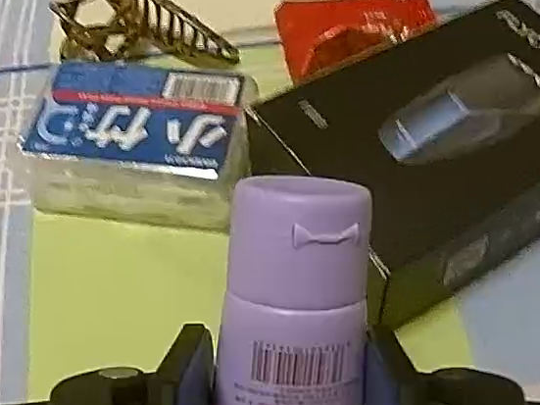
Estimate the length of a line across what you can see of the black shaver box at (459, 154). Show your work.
True span ≈ 8.6 cm
Edge pixels: (390, 46), (521, 249)
Span in the image = sqrt((521 - 390)^2 + (249 - 46)^2) = 242 px
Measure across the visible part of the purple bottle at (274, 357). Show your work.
True span ≈ 2.8 cm
Edge pixels: (216, 356), (361, 360)
Span in the image = sqrt((361 - 216)^2 + (360 - 356)^2) = 145 px
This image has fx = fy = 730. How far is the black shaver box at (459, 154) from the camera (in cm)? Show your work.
Depth = focal length * true span / span in the image = 730 * 8.6 / 242 = 25.9 cm
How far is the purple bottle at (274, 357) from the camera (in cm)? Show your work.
Depth = focal length * true span / span in the image = 730 * 2.8 / 145 = 14.1 cm
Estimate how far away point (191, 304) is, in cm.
24.6
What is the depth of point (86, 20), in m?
0.34
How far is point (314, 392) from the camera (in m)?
0.13
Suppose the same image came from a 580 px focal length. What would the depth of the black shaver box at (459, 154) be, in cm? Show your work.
Depth = focal length * true span / span in the image = 580 * 8.6 / 242 = 20.6 cm
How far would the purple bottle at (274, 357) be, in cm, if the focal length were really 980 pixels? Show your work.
Depth = focal length * true span / span in the image = 980 * 2.8 / 145 = 18.9 cm
